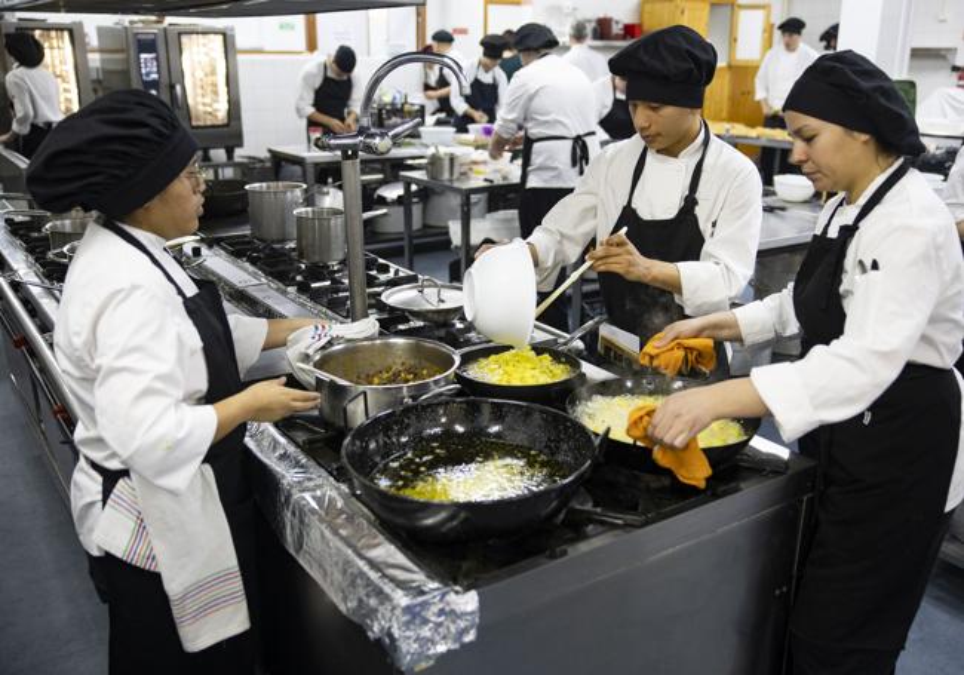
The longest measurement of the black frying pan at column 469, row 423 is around 44 cm.
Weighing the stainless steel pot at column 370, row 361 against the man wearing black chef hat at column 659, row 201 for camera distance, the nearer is the stainless steel pot.
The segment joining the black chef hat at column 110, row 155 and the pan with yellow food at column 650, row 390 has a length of 110 cm.
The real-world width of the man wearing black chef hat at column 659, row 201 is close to 43 cm.
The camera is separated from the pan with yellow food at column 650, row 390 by 251 cm.
